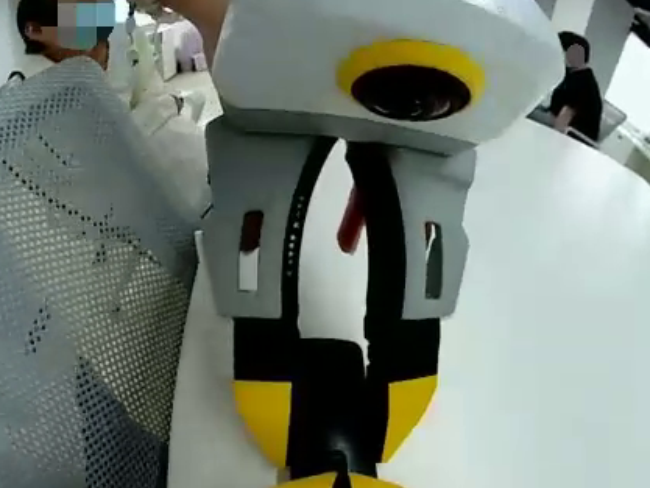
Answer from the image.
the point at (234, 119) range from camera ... 9 centimetres.
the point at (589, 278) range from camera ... 24 centimetres.
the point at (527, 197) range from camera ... 33 centimetres.
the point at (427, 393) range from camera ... 12 centimetres.
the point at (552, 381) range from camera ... 16 centimetres.
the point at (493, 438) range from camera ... 13 centimetres.
